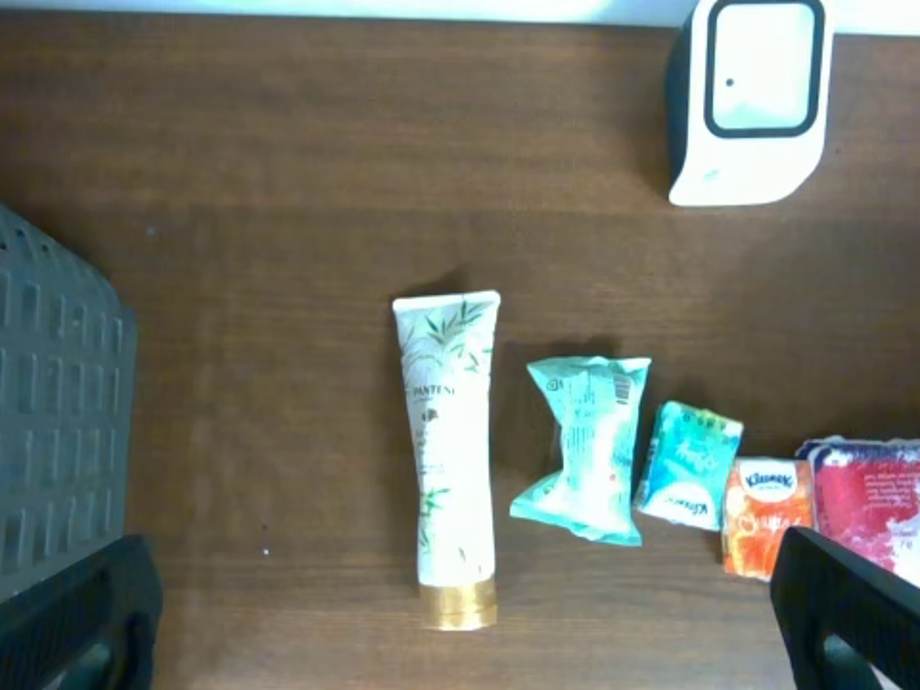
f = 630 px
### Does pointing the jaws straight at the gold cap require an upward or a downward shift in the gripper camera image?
Down.

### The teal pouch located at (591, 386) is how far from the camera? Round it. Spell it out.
Forty centimetres.

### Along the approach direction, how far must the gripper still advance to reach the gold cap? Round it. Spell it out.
Twenty centimetres.

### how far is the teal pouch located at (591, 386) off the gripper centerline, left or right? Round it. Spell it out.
Right by eight centimetres.

